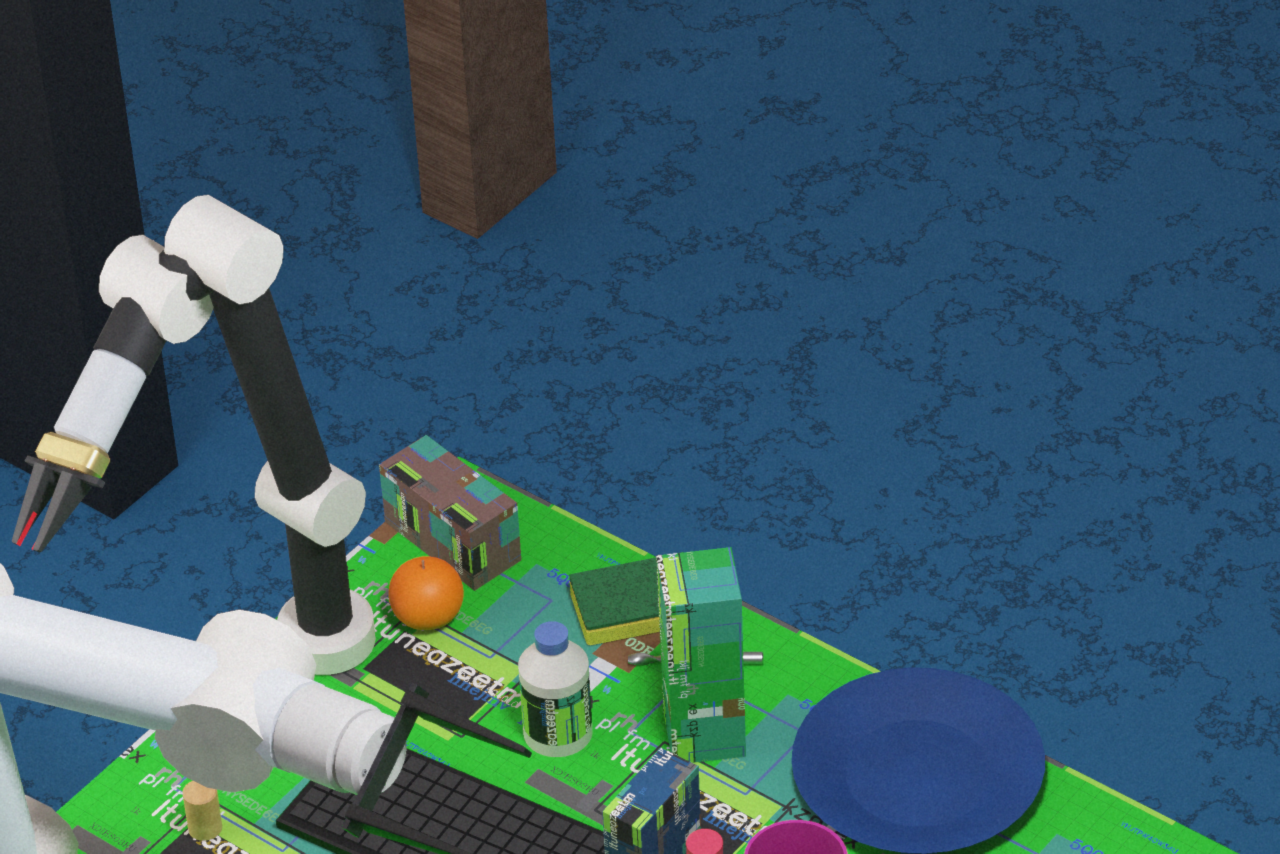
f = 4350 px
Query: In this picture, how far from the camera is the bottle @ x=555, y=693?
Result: 12.7 feet
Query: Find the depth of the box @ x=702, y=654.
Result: 12.5 feet
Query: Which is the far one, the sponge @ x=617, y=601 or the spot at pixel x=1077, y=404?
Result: the spot at pixel x=1077, y=404
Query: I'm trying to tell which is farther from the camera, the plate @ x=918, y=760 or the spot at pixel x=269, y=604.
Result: the spot at pixel x=269, y=604
